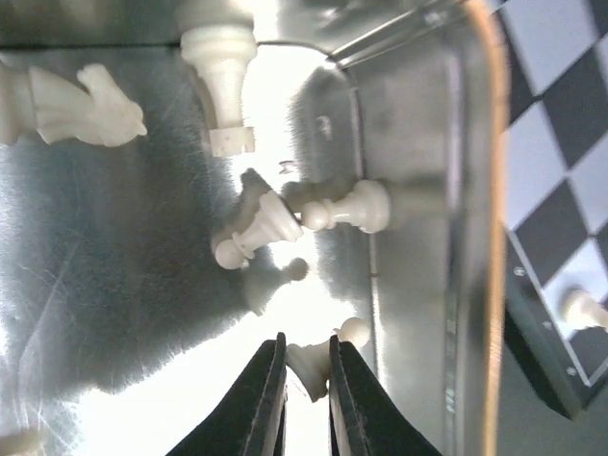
- What's the length of the vector from pixel 276,102 to pixel 439,74 (cm)? Answer in a sentence.
- I get 4.5 centimetres.
- which of pixel 108,316 and pixel 42,123 does the camera see from farther away
Answer in a sentence.
- Pixel 108,316 lies farther out.
- Distance of pixel 588,317 from the lens (cm)? Answer in a sentence.
- That's 15.1 centimetres.
- Estimate the distance between the camera and pixel 439,74. In cm, please. Tell me briefly.
- Roughly 7.6 centimetres from the viewpoint.
- How far do you reckon pixel 561,21 is from pixel 588,317 (cm)? Tell me briefly.
- 11.3 centimetres or so.
- Quick one: depth of pixel 276,102 (cm)? Tell me briefly.
- About 10.4 centimetres from the camera.
- What's the z-distance of pixel 373,146 from the camera (cm)? Answer in a sentence.
- That's 10.9 centimetres.
- How far apart, point to point, are pixel 373,146 and pixel 42,123 (cm)? Answer in a sentence.
- It's about 8.0 centimetres.
